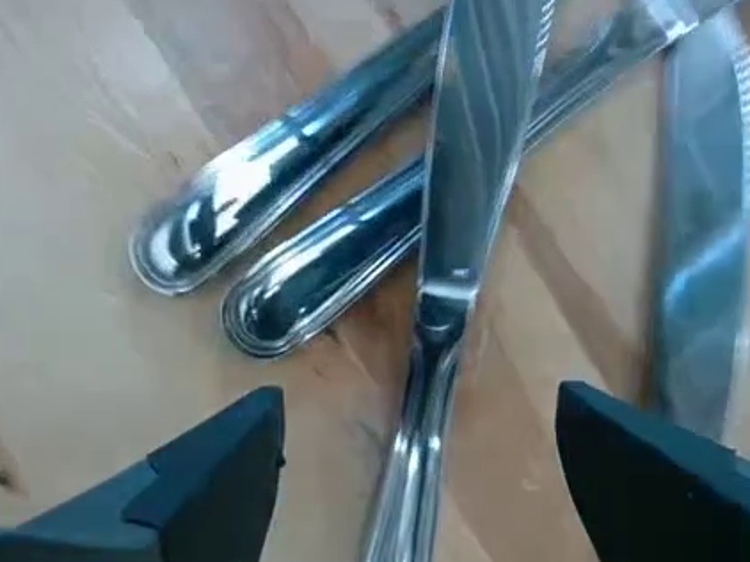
Question: The loose silverware at (445,203): offset from the fingertips, in the hand frame?
Answer: 0.4 centimeters right, 3.6 centimeters up and 1.9 centimeters forward.

